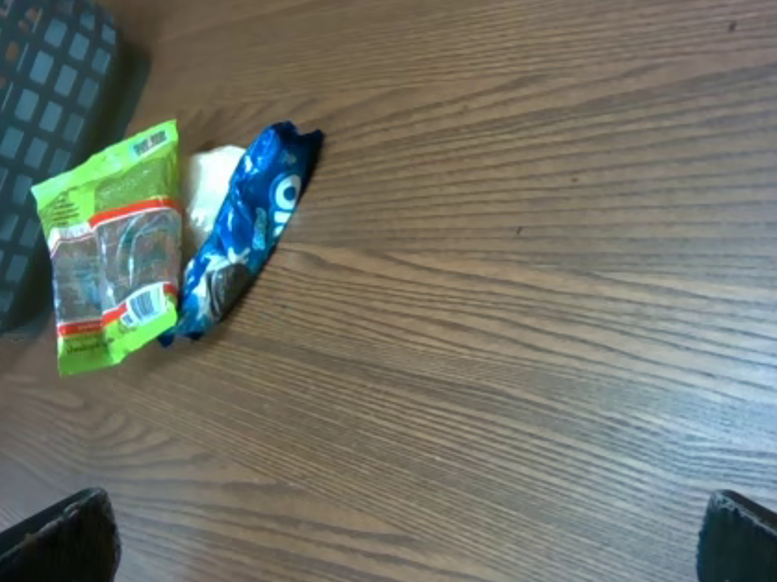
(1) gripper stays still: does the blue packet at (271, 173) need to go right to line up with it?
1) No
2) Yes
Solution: 2
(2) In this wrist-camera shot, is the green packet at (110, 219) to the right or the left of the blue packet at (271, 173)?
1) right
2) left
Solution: 2
